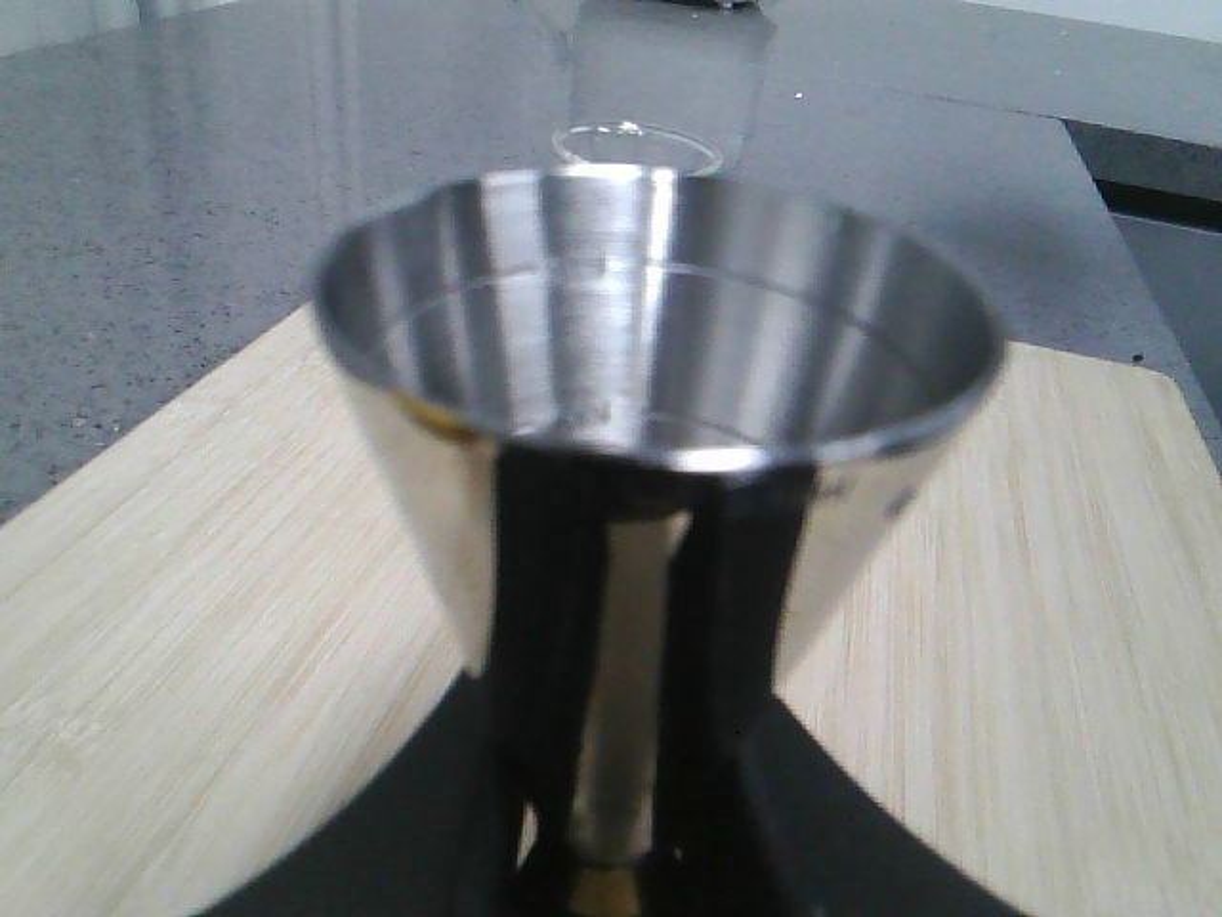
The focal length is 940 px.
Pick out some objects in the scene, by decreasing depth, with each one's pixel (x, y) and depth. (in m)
- clear glass: [652, 146]; 0.540 m
- wooden cutting board: [212, 633]; 0.184 m

